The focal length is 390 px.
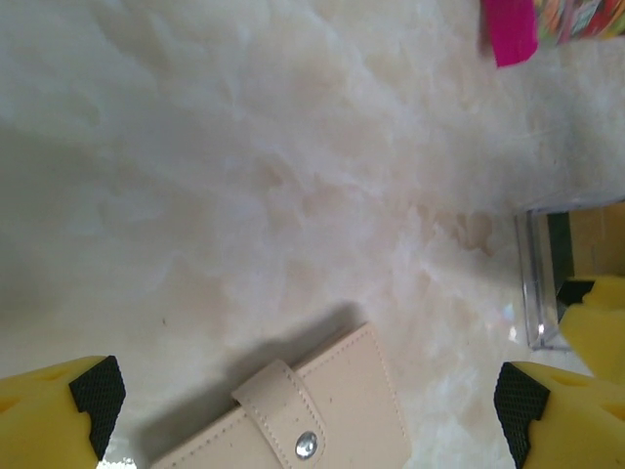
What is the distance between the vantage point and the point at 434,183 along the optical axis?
0.216m

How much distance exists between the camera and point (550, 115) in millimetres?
300

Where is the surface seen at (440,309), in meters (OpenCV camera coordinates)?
(0.077, 0.041, 0.220)

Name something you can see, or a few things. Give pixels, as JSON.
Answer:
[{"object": "credit cards", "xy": [595, 235]}, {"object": "clear plastic card rack", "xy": [536, 283]}]

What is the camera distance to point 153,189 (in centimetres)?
12.9

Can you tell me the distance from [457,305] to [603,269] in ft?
0.367

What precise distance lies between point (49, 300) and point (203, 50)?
0.099 m

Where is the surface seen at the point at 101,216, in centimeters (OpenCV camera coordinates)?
(-6.5, -0.7, 12.0)

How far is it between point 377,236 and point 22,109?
5.77 inches

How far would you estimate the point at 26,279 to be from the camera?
0.358 ft

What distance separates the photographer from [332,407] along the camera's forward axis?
15.5 cm

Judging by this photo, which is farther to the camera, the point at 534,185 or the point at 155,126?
the point at 534,185

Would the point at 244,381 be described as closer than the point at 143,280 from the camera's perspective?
No

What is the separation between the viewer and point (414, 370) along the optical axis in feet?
0.678

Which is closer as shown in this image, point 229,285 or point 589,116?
point 229,285

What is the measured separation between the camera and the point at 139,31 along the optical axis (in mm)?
126

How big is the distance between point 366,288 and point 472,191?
104mm

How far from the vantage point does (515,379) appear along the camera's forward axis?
8.6cm
